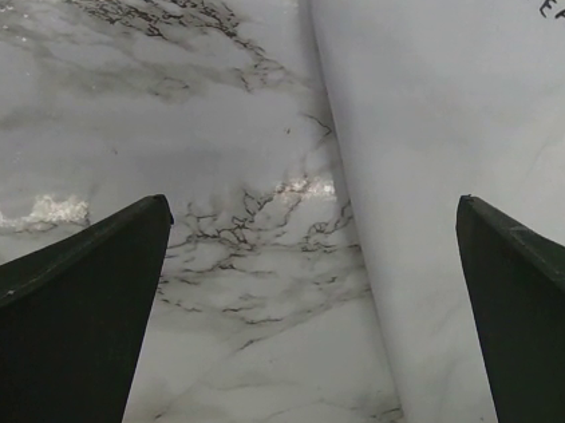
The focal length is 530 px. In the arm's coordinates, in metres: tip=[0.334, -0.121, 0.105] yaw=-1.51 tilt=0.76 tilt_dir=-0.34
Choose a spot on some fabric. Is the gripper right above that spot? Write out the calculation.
Fabric: at (533, 56)
Spot straight below the gripper: (250, 151)
Offset right in the image: about 0.127 m
Offset up in the image: about 0.039 m
Image right, in the arm's axes = (cos(yaw), sin(yaw)) = (cos(-1.51), sin(-1.51)) = (0.061, -0.998)
Image up, in the arm's axes = (-sin(yaw), cos(yaw)) = (0.998, 0.061)
Move = offset right * image right + offset up * image up = 0.127 * (0.061, -0.998) + 0.039 * (0.998, 0.061) = (0.047, -0.124) m
Target = tip + move = (0.334, -0.121) + (0.047, -0.124) = (0.381, -0.245) m
Distance to move = sqrt(0.047^2 + (-0.124)^2) = 0.133 m
Lined up (within 0.02 m)? 0.133 >= 0.02, so no
